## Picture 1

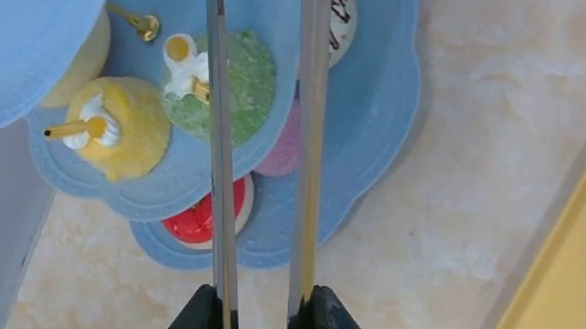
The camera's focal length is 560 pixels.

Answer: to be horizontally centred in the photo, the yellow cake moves right.
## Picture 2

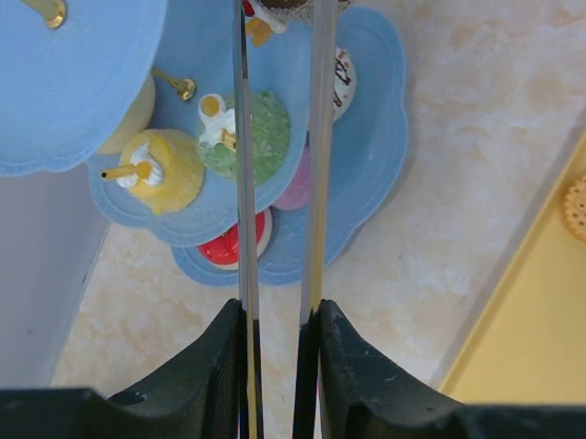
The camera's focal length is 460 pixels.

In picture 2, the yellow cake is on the left.
